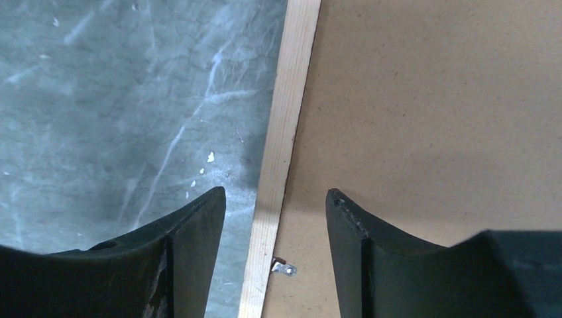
Input: depth of the board at <431, 99>
Say it as you would aloud.
Output: One hundred forty-nine millimetres
Input: I'd like to know how much farther pixel <364, 28> is than pixel <411, 241> from where the camera is. Say it as you would aloud.
Output: Sixty-four millimetres
Input: What distance is pixel <189, 221> from the camera at? Say it as you would aloud.
Output: Ninety-seven millimetres
Input: Pixel <478, 250> vs pixel <396, 140>: is the first one nearer the camera? Answer yes or no.
Output: Yes
Input: What depth would a depth sensor at the camera report for pixel <173, 16>? Say it as you would aloud.
Output: One hundred fifty-one millimetres
Input: Pixel <211, 90> is how far from the camera? Say it as you would aloud.
Output: One hundred sixty-two millimetres
